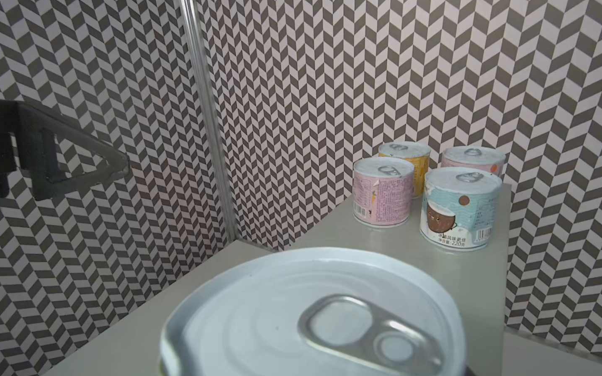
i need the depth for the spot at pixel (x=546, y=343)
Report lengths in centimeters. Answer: 56.0 cm
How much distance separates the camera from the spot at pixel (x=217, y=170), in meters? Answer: 0.927 m
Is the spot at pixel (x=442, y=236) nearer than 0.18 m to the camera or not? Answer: Nope
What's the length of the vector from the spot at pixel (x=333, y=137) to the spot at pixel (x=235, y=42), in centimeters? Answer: 35.0 cm
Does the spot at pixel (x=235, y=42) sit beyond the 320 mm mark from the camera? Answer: Yep
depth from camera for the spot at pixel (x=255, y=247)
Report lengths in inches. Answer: 37.2 in
